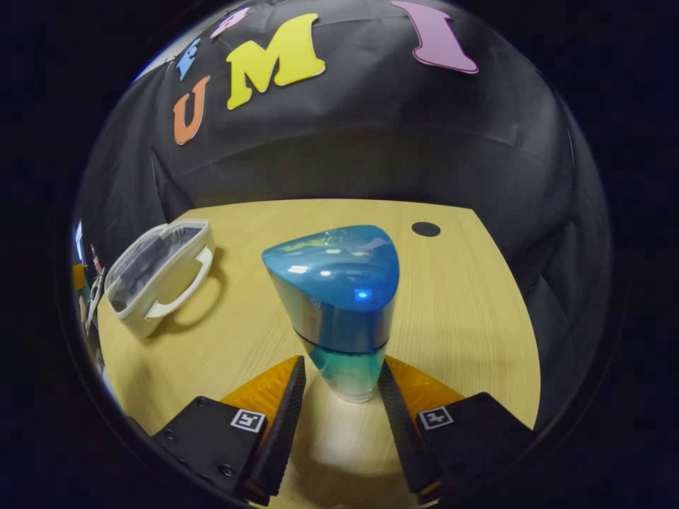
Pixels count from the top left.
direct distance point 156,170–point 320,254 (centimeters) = 95.1
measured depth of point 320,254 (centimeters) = 7.4
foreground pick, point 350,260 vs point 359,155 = point 350,260
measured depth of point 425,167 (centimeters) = 55.4
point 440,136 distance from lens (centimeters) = 48.7
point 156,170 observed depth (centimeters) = 61.5
